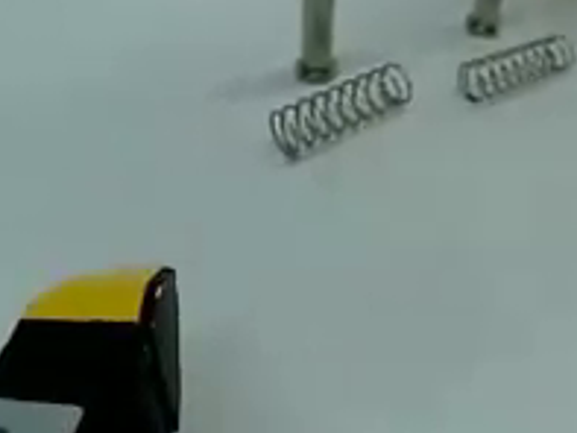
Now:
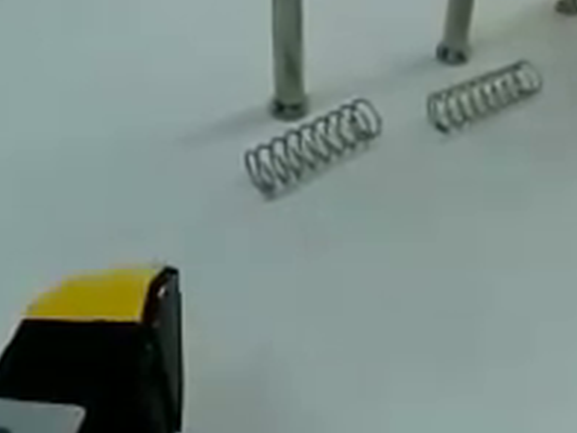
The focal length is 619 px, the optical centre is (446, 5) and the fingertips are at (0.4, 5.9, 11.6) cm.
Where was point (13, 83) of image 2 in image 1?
[26, 40]
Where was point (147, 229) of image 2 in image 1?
[163, 196]
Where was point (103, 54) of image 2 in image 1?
[122, 12]
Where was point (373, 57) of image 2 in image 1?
[405, 20]
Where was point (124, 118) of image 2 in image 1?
[142, 77]
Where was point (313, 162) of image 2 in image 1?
[340, 127]
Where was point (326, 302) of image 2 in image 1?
[350, 273]
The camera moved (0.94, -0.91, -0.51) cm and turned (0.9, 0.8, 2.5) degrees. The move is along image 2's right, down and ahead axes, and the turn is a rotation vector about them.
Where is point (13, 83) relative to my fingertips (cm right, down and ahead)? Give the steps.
Match in image 1: (26, 40)
Lens distortion: too large to triangulate
Depth ≈ 21.9 cm
Right of the camera ≈ -18.9 cm
Down from the camera ≈ 3.4 cm
Offset = (right, down, depth) − fingertips = (-18.9, 3.4, 21.9) − (0.4, 5.9, 11.6) = (-19.3, -2.5, 10.3) cm
Would the fingertips close on that exact spot? no
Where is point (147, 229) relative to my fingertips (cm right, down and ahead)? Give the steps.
Match in image 1: (163, 196)
Lens distortion: too large to triangulate
Depth ≈ 17.1 cm
Right of the camera ≈ -9.5 cm
Down from the camera ≈ 7.2 cm
Offset = (right, down, depth) − fingertips = (-9.5, 7.2, 17.1) − (0.4, 5.9, 11.6) = (-9.9, 1.3, 5.5) cm
Would the fingertips close on that exact spot? no
